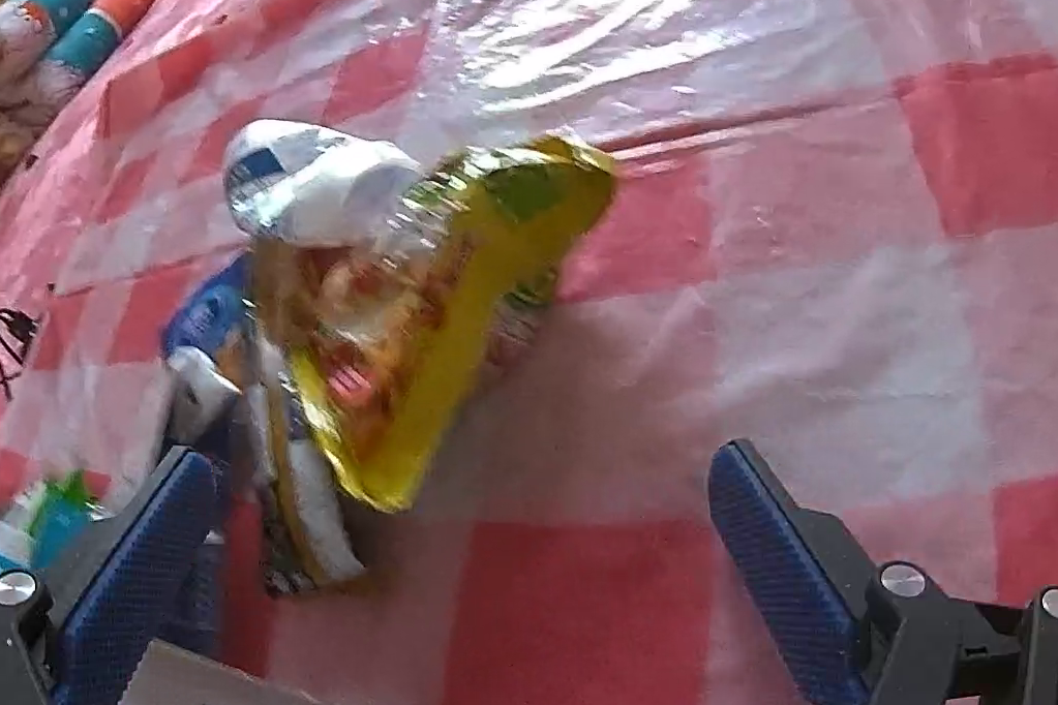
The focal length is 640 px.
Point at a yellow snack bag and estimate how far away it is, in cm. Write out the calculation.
Location: (385, 364)
Edge pixels: (325, 454), (529, 144)
Span in the image = √((529 − 325)² + (454 − 144)²) = 371 px
Actual span ≈ 8.3 cm
Distance = focal length × actual span ÷ span in the image = 640 × 8.3 ÷ 371 = 14.3 cm
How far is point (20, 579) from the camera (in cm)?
6.3
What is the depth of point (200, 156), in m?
0.347
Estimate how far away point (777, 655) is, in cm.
9.3
